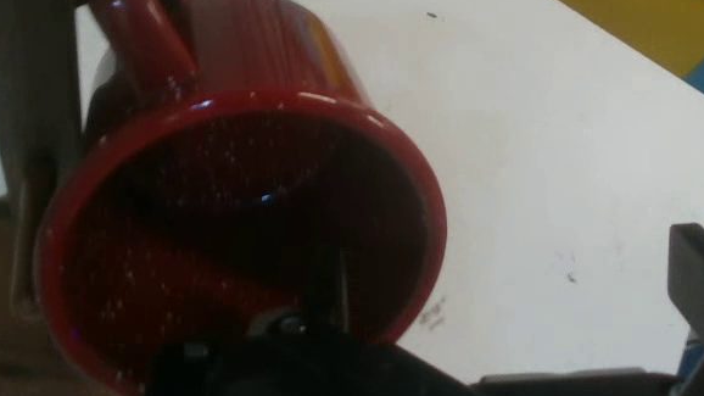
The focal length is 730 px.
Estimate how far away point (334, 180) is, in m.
0.26
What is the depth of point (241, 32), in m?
0.20
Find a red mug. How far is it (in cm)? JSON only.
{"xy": [241, 154], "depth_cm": 25.7}
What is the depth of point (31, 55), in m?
0.17
